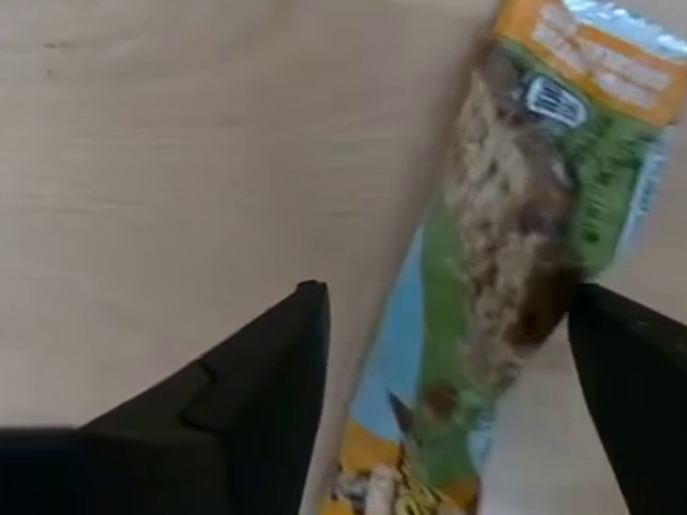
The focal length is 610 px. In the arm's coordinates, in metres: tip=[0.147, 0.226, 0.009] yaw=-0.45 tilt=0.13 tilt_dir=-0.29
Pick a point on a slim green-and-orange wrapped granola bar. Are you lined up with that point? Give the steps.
Slim green-and-orange wrapped granola bar: pixel (512, 267)
Going straight down, the gripper lands at: (439, 278)
Offset right in the image ≈ 0.013 m
Offset up in the image ≈ 0.004 m
Image right, in the arm's axes = (cos(yaw), sin(yaw)) = (cos(-0.45), sin(-0.45)) = (0.900, -0.435)
Image up, in the arm's axes = (-sin(yaw), cos(yaw)) = (0.435, 0.900)
Move = offset right × image right + offset up × image up = 0.013 × (0.900, -0.435) + 0.004 × (0.435, 0.900) = (0.013, -0.002) m
New position = tip + move = (0.147, 0.226) + (0.013, -0.002) = (0.160, 0.224) m
Distance to move = √(0.013² + (-0.002)²) = 0.013 m
Lined up (within 0.02 m)? 0.013 < 0.02, so yes
